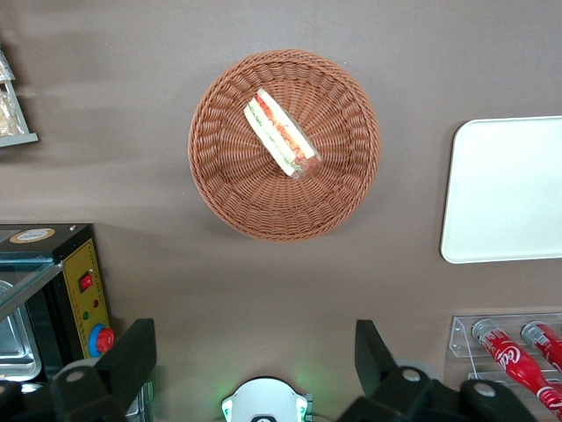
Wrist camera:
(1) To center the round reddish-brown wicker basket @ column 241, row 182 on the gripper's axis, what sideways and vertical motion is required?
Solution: 5.7 centimetres left and 3.9 centimetres up
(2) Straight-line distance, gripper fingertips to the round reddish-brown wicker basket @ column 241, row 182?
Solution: approximately 43.2 centimetres
